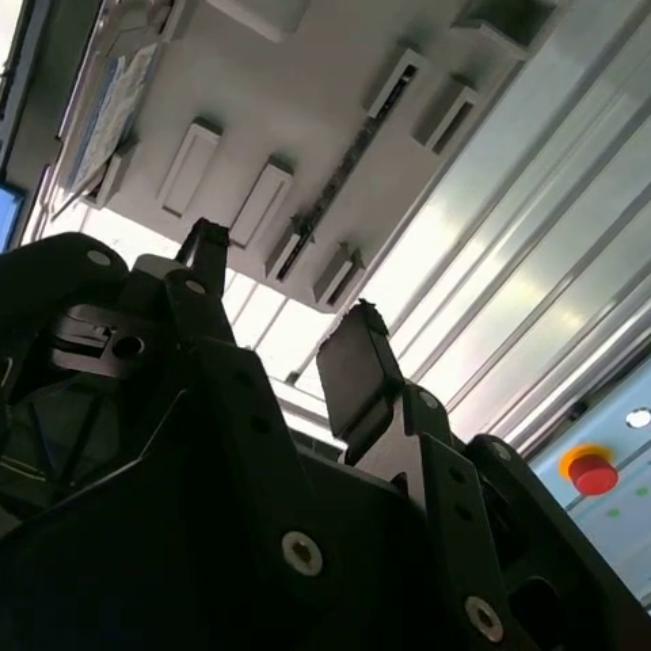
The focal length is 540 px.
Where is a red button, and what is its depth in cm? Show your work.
Position in the image: (593, 475)
Endpoints: (577, 459), (608, 491)
Span in the image = sqrt((608 - 577)^2 + (491 - 459)^2) = 45 px
True span: about 2.9 cm
Depth = focal length * true span / span in the image = 540 * 2.9 / 45 = 34.8 cm
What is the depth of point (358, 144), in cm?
29.4
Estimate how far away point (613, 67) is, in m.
0.290
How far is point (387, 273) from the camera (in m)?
0.358
